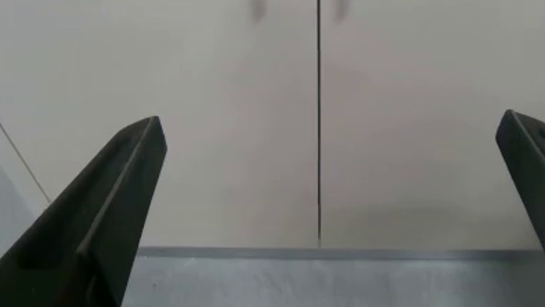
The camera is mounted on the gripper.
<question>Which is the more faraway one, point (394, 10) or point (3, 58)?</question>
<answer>point (3, 58)</answer>
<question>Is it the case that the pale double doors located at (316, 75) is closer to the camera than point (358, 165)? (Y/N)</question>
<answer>Y</answer>
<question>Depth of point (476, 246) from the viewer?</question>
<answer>74.7 centimeters</answer>
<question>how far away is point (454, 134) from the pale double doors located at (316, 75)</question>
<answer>20.1 centimeters</answer>
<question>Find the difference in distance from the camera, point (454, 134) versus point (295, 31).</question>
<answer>9.1 centimeters</answer>
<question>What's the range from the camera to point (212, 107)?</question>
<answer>55.8 centimeters</answer>
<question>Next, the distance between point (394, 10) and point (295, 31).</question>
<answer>10.4 centimeters</answer>
